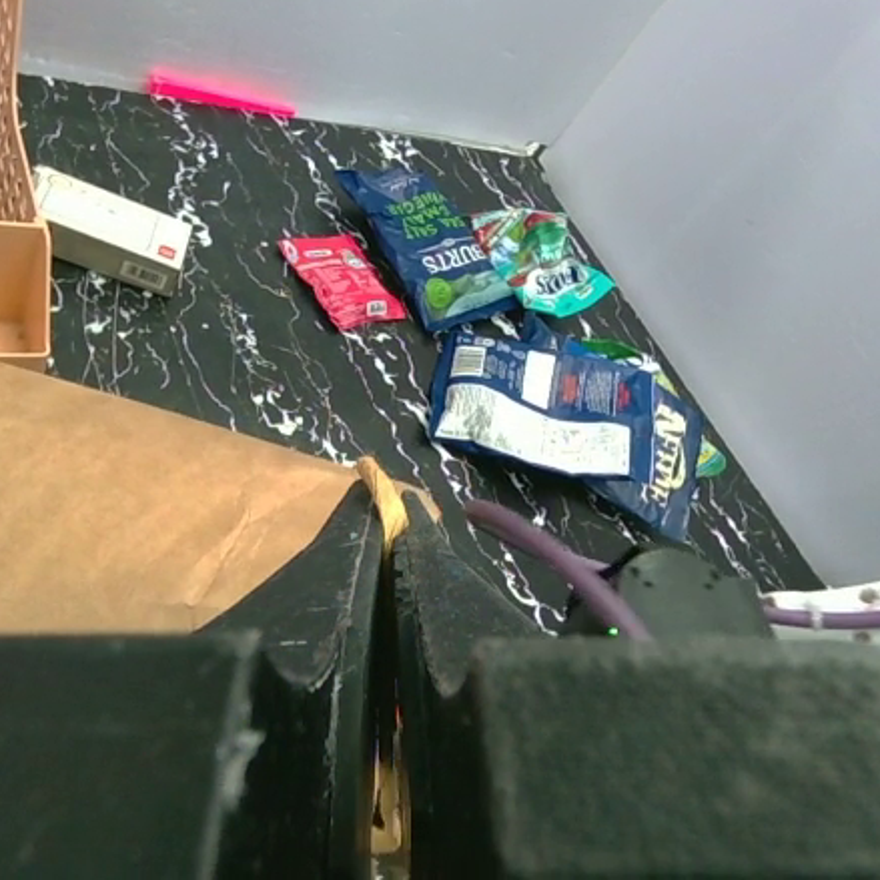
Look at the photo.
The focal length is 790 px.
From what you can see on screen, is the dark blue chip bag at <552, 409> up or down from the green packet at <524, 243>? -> Down.
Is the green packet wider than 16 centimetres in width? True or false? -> False.
